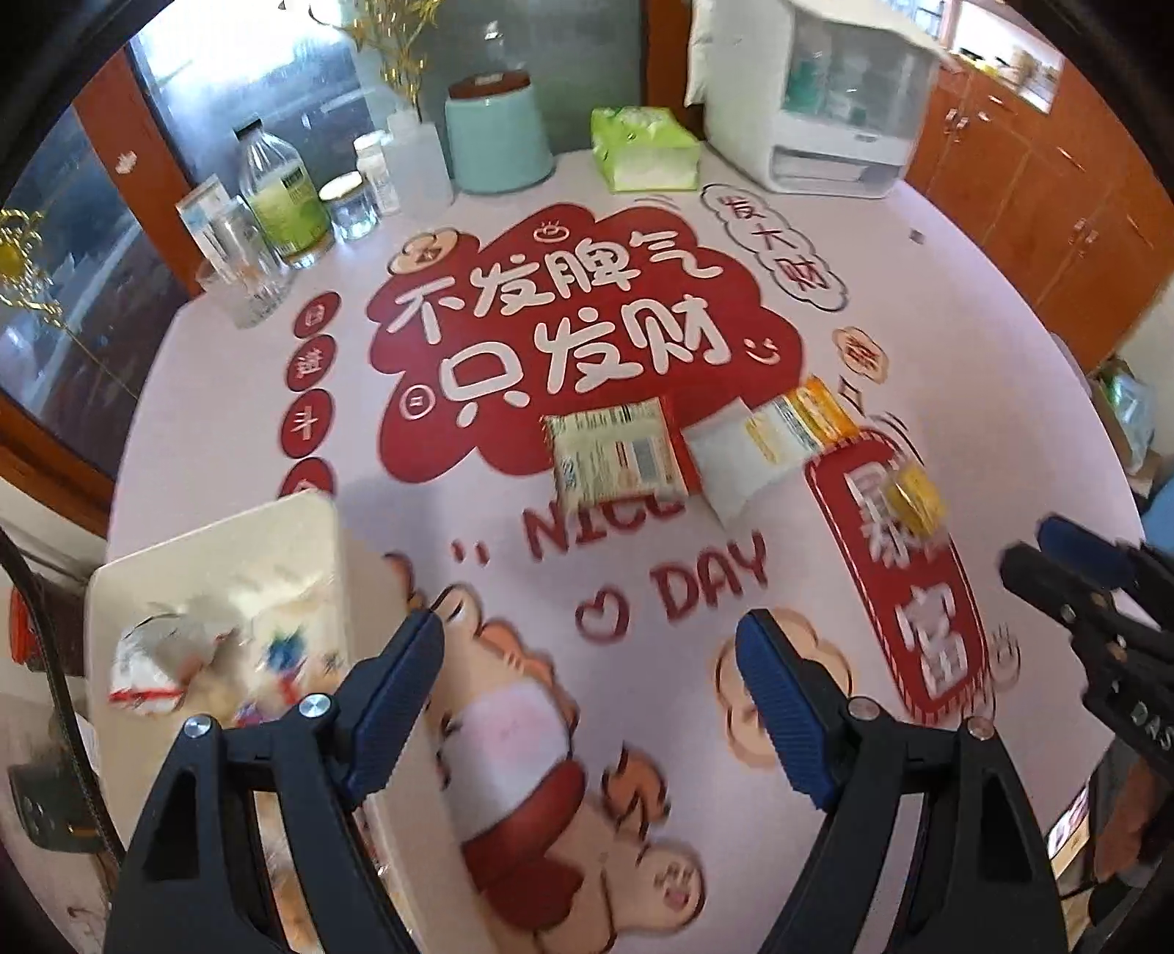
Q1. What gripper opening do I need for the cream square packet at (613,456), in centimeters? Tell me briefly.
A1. The cream square packet at (613,456) is roughly 7.0cm across.

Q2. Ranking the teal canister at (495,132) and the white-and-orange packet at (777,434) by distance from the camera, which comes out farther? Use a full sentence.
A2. Seen from the camera, of the teal canister at (495,132) and the white-and-orange packet at (777,434) the further one is the teal canister.

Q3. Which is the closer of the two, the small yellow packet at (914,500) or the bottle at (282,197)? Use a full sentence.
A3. When the small yellow packet at (914,500) and the bottle at (282,197) are compared by distance to the camera, the closer is the small yellow packet.

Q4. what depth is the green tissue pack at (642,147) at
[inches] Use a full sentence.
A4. The camera sees the green tissue pack at (642,147) at a depth of 13.8in.

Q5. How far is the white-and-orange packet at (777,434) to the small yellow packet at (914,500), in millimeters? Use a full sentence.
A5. The distance of the white-and-orange packet at (777,434) from the small yellow packet at (914,500) is about 104mm.

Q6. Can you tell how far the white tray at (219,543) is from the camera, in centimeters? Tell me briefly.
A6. The white tray at (219,543) sits 18.5cm from the camera.

